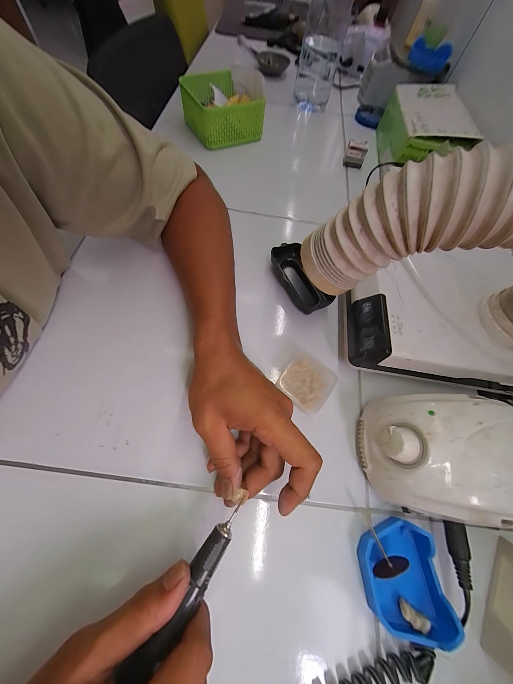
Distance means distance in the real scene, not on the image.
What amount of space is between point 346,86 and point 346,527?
1043 mm

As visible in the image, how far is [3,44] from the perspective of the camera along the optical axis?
149mm

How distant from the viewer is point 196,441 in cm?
24.6

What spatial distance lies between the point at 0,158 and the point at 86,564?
12.38 inches

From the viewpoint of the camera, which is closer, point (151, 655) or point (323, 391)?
point (151, 655)

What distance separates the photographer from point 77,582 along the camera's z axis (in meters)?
0.197

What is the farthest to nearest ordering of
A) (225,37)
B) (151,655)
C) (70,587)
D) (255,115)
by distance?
(225,37)
(255,115)
(70,587)
(151,655)

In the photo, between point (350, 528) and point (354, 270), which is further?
point (350, 528)

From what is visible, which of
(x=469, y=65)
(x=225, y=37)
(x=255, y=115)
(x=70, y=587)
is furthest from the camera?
(x=225, y=37)

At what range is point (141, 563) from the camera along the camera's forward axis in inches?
7.82

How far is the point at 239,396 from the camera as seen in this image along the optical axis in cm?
19.5

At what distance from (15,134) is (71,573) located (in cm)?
33.6

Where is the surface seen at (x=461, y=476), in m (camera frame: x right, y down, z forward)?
(0.161, 0.105, 0.186)

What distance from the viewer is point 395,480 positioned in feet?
0.685

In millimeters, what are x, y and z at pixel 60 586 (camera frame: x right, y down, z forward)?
(-162, 202, 196)

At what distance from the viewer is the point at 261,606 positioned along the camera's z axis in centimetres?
19.8

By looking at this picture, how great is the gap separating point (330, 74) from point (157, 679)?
946 mm

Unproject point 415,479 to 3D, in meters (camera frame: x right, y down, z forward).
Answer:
(0.134, 0.115, 0.199)

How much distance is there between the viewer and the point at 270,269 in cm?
35.6

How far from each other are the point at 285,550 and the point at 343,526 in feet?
0.197

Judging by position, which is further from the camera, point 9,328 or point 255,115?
point 255,115

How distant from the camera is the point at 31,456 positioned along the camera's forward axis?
0.231 metres

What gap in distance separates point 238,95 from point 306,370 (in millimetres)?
584
